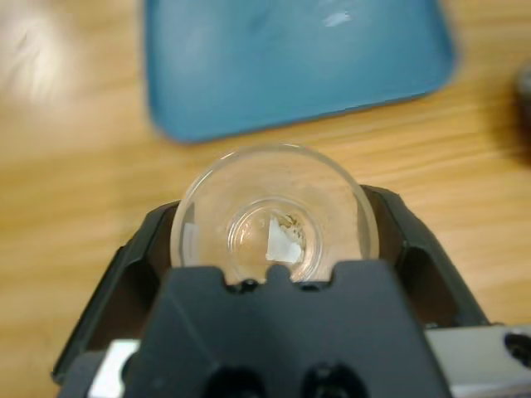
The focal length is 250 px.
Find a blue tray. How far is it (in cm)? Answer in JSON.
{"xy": [235, 66], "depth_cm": 19.6}
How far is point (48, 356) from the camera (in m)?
0.171
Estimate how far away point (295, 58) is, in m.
0.195
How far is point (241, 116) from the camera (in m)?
0.190
